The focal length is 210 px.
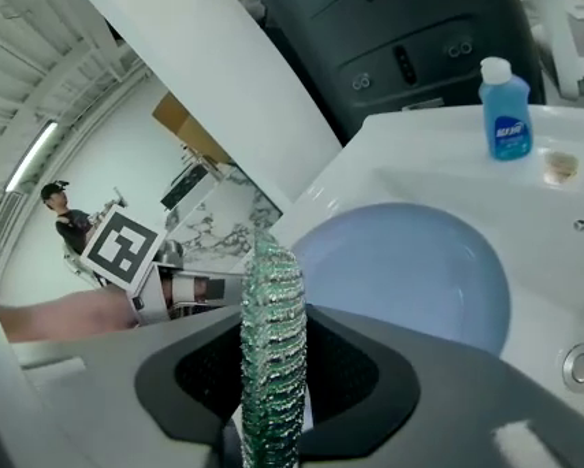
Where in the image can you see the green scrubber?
(270, 271)

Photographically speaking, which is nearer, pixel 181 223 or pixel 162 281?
pixel 162 281

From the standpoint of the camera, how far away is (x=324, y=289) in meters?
0.245

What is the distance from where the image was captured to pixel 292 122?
0.480 metres

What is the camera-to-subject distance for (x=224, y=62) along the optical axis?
352 mm

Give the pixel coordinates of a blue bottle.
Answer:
(506, 108)

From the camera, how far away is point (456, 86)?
0.958 feet

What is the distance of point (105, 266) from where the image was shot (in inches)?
5.55

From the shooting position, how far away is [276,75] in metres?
0.417

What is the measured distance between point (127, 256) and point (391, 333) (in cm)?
19.6

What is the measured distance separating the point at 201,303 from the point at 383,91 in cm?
53.6

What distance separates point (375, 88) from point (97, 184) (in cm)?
428.4

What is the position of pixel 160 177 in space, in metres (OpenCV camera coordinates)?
(-2.346, -0.963, 3.187)

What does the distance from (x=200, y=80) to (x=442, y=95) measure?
524mm

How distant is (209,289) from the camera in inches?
7.54

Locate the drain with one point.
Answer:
(581, 366)

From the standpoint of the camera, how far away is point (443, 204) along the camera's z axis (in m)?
0.248

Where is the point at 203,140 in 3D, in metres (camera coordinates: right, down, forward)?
(-0.675, -0.698, 1.376)

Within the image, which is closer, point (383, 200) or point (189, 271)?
point (189, 271)
